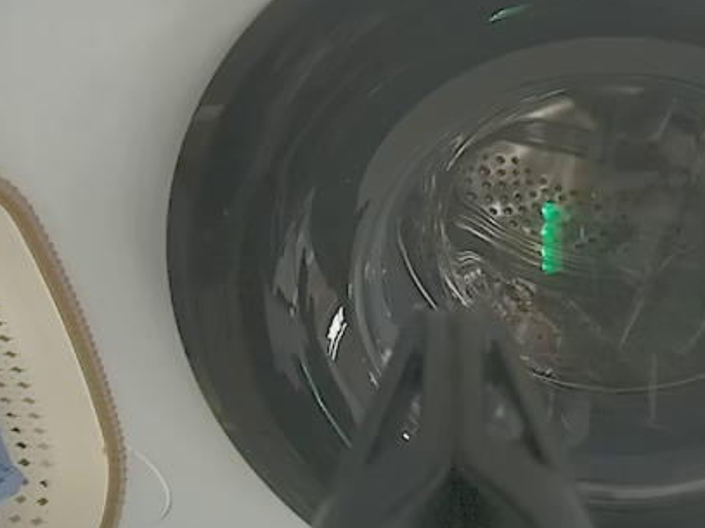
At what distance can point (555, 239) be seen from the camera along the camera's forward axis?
1.670ft

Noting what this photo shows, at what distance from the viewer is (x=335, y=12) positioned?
0.372 meters

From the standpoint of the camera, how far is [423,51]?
0.383 meters

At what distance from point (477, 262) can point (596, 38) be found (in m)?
0.187

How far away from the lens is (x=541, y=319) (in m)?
0.543

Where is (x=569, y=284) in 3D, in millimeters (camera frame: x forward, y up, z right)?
(525, -14, 134)

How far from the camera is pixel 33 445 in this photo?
590 millimetres

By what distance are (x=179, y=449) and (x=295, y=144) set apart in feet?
0.971

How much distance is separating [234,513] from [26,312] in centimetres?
22.3

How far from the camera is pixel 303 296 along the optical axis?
48.2 cm

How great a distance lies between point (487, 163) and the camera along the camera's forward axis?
487mm

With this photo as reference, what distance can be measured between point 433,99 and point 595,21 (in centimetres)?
8.6

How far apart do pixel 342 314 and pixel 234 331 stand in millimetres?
60

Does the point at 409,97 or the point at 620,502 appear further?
the point at 620,502

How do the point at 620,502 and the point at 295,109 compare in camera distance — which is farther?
the point at 620,502

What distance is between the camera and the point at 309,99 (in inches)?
15.94

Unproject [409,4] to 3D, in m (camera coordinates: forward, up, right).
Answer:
(0.364, 0.113, 0.024)

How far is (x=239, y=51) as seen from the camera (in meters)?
0.400

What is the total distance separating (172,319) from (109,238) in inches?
2.57

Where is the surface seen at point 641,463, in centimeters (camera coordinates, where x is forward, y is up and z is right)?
(54.3, -12.9, 18.5)
